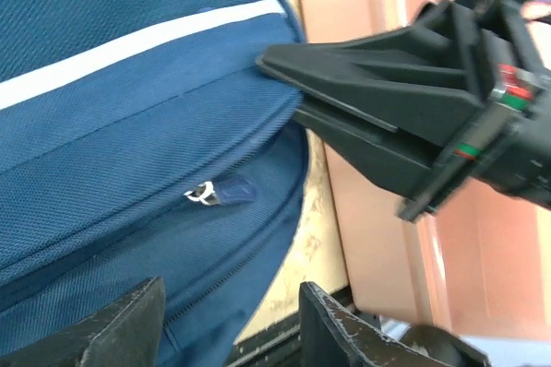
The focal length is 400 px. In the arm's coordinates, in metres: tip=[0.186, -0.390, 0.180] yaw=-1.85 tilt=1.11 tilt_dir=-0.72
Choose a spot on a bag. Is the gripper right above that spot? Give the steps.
Bag: at (53, 114)
Going straight down, the gripper lands at: (194, 286)
Gap right in the image ≈ -0.058 m
Gap up in the image ≈ 0.058 m
Image right, in the arm's axes = (cos(yaw), sin(yaw)) = (cos(-1.85), sin(-1.85)) = (-0.276, -0.961)
Image up, in the arm's axes = (-sin(yaw), cos(yaw)) = (0.961, -0.276)
Move = gap right · image right + gap up · image up = -0.058 · (-0.276, -0.961) + 0.058 · (0.961, -0.276) = (0.072, 0.040) m
New position = tip + move = (0.186, -0.390) + (0.072, 0.040) = (0.258, -0.350) m
Length of the move = √(0.072² + 0.040²) = 0.082 m
Lined up (within 0.02 m)? 0.082 ≥ 0.02, so no
